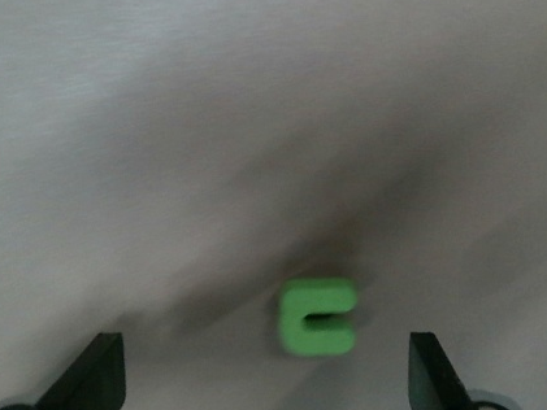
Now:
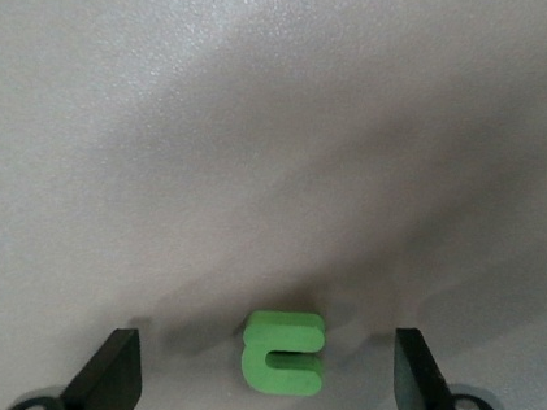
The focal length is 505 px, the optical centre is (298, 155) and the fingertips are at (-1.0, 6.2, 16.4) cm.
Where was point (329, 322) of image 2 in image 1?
[357, 283]
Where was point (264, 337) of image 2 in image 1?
[299, 302]
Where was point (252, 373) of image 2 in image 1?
[290, 337]
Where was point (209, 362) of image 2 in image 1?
[237, 334]
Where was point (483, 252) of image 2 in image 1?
[488, 210]
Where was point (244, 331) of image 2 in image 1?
[281, 298]
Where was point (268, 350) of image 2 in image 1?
[304, 315]
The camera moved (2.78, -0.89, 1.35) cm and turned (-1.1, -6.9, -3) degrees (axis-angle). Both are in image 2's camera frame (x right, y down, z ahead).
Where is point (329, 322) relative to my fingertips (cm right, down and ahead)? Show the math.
Match in image 1: (357, 283)
Lens distortion: small
With the camera's turn undone = (357, 283) rotated by (1.1, 6.9, 3) degrees = (413, 280)
Disparity in x = 413 - 329 = 84 px
Pixels from centre = 413 - 298 = 115 px
Depth = (focal length · move right - pixels from centre · move ahead) / disparity = (505 · 2.78 - 115 · 1.35) / 84 = (1403.9 - 155.25) / 84 = 1248.65 / 84 = 14.9 cm
Right of the camera = (x - centre x) · depth / focal length = (329 - 298) · 14.9 / 505 = 0.9 cm
Down from the camera = (y - centre y) · depth / focal length = (322 - 155) · 14.9 / 505 = 4.9 cm
From the fingertips = (right, down, depth) - fingertips = (0.9, 4.9, 14.9) - (-1.0, 6.2, 16.4) = (1.9, -1.3, -1.5) cm
Between the fingers? maybe
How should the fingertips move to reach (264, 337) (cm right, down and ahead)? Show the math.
Match in image 1: (299, 302)
Lens distortion: small
With the camera's turn undone = (299, 302) rotated by (1.1, 6.9, 3) degrees = (352, 294)
Disparity in x = 352 - 264 = 88 px
Pixels from centre = 352 - 298 = 54 px
Depth = (focal length · move right - pixels from centre · move ahead) / disparity = (505 · 2.78 - 54 · 1.35) / 88 = (1403.9 - 72.9) / 88 = 1331 / 88 = 15.1 cm
Right of the camera = (x - centre x) · depth / focal length = (264 - 298) · 15.1 / 505 = -1.0 cm
Down from the camera = (y - centre y) · depth / focal length = (337 - 155) · 15.1 / 505 = 5.4 cm
From the fingertips = (right, down, depth) - fingertips = (-1.0, 5.4, 15.1) - (-1.0, 6.2, 16.4) = (0.0, -0.8, -1.3) cm
Between the fingers? yes
